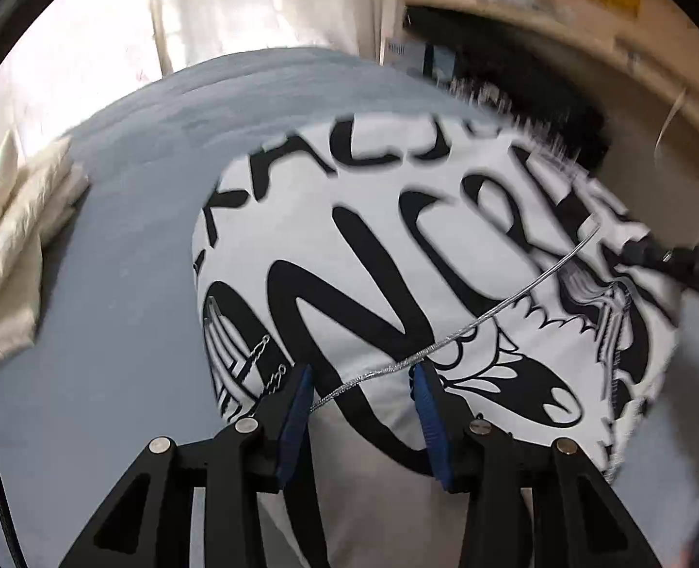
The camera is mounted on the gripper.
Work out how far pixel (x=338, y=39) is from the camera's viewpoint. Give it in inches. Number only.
31.5
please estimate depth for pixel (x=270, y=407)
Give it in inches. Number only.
3.5
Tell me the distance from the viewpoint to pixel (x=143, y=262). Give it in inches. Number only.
8.8
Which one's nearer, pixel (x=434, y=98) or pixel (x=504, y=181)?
pixel (x=504, y=181)
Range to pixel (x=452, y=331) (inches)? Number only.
5.6
